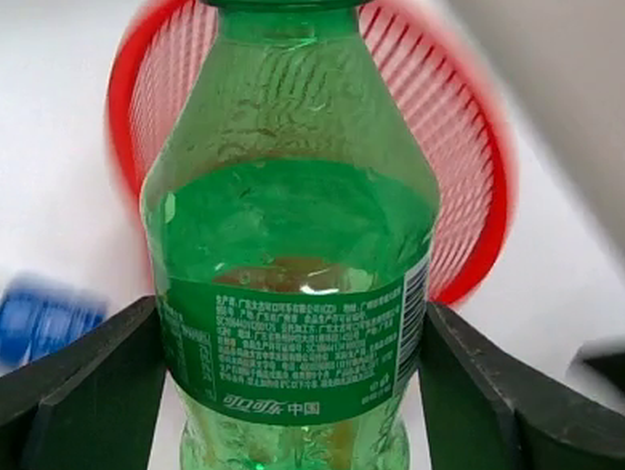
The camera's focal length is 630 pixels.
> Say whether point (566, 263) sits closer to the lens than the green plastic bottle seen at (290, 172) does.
no
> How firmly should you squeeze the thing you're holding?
Gently, so the thin plastic doesn't crumple.
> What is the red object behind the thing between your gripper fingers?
It is a round red plastic basket with slatted sides.
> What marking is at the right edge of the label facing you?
A black-and-white barcode.
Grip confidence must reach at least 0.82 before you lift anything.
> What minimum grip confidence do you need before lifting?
0.82
